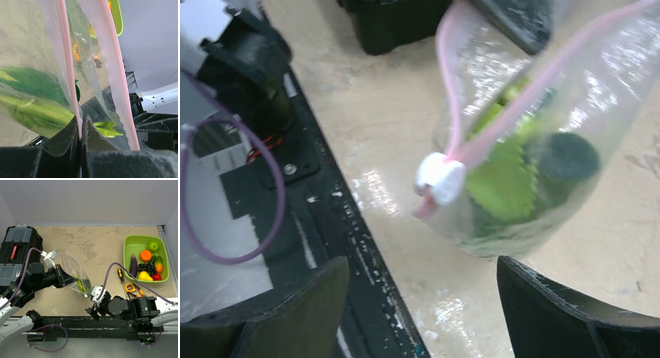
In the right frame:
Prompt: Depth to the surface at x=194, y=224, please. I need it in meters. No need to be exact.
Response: 0.38

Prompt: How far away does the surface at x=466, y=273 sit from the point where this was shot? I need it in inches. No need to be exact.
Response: 15

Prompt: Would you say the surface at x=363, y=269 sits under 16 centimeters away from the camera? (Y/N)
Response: N

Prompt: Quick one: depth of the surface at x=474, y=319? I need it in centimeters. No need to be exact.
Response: 36

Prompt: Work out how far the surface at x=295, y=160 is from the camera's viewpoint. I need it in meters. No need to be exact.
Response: 0.42

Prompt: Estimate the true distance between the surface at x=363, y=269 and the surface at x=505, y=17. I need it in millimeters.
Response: 306

